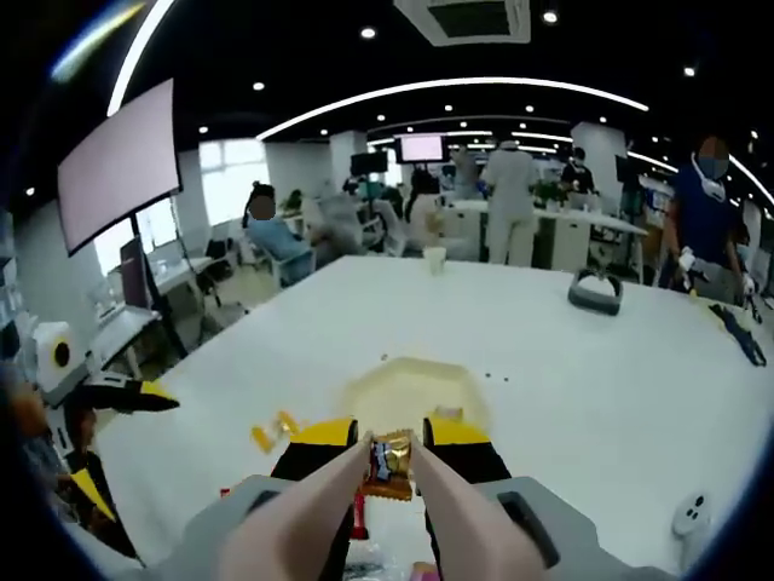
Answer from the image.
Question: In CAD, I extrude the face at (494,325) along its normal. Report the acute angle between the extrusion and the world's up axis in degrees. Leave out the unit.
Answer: 0

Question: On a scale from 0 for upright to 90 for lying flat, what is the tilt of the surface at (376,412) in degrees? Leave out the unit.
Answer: 88

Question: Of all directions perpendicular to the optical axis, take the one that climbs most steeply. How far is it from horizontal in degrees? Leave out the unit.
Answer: 66

